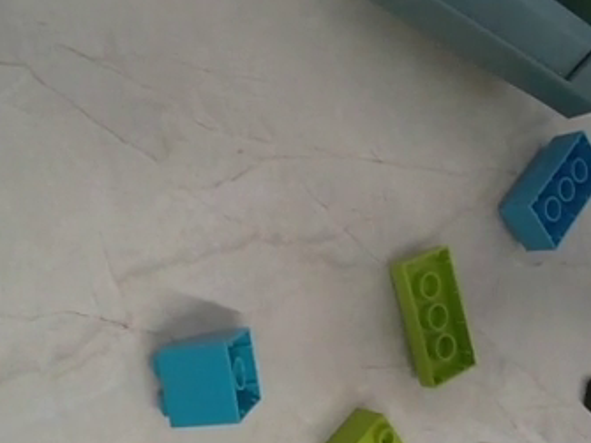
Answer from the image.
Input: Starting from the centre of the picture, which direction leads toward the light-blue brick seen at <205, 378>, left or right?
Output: left
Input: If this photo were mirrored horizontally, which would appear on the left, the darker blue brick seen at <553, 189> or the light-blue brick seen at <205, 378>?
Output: the darker blue brick
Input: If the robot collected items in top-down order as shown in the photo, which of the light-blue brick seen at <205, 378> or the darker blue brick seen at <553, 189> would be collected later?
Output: the light-blue brick
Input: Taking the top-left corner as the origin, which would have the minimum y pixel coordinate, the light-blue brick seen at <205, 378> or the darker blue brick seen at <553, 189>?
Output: the darker blue brick
